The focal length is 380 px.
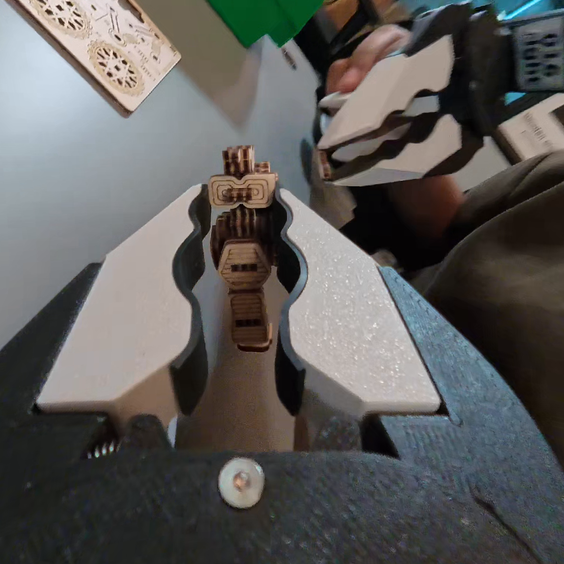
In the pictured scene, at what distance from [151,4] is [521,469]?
30.7 centimetres

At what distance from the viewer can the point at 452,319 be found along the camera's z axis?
11.72 inches

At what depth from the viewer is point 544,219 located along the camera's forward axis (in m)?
0.306

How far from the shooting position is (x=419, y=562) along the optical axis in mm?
51

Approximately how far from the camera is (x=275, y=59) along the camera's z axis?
1.351ft

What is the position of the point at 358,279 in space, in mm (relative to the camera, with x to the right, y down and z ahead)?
(17, -2, 92)

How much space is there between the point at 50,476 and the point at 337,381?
0.152ft

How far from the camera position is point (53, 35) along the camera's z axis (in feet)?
0.496

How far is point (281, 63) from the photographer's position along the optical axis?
42.0 cm

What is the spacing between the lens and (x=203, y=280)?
0.626 ft

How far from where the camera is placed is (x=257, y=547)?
0.164 ft

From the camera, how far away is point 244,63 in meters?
0.329

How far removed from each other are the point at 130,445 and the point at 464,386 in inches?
2.23

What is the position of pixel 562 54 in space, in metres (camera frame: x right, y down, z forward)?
(0.157, -0.131, 0.212)

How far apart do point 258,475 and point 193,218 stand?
2.87 inches

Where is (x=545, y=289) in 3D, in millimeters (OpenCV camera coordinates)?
(159, 0, 253)
